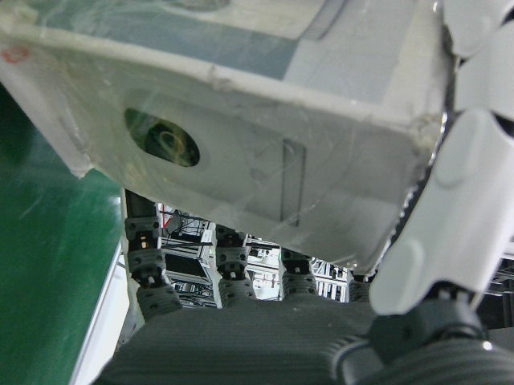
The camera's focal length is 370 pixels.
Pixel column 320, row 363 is 129 millimeters above the tabletop.
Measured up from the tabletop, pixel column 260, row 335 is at 114 millimeters.
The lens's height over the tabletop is 110 millimeters.
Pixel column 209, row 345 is 103 millimeters above the tabletop.
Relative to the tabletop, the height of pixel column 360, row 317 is 141 millimeters.
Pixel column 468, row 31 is 145 millimeters above the tabletop.
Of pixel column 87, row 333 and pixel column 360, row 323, pixel column 87, row 333 is lower.
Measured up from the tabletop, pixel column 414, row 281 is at 144 millimeters.
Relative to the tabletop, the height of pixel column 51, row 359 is 0 millimeters.
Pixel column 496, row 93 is 151 millimeters above the tabletop.
